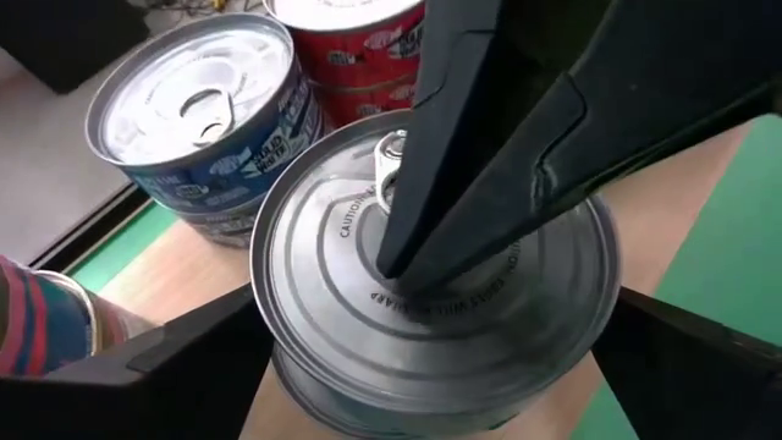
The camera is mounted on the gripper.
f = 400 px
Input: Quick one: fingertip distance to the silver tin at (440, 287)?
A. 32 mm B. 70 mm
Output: A
